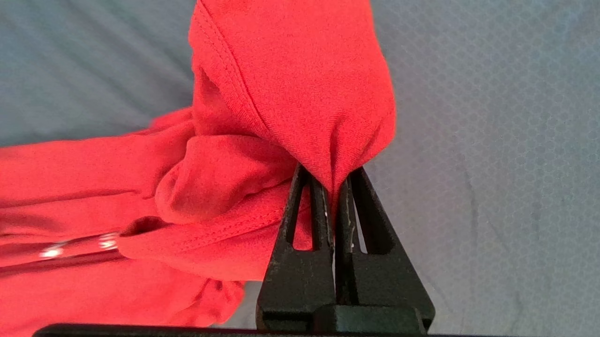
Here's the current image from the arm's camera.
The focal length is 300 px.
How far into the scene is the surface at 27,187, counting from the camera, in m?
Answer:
0.232 metres
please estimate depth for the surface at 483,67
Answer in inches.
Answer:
9.0 inches
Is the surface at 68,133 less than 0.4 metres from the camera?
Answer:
yes
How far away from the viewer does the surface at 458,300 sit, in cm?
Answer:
26.1 centimetres
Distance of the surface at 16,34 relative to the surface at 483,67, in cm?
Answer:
34.7 centimetres
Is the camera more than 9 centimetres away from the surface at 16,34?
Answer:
yes
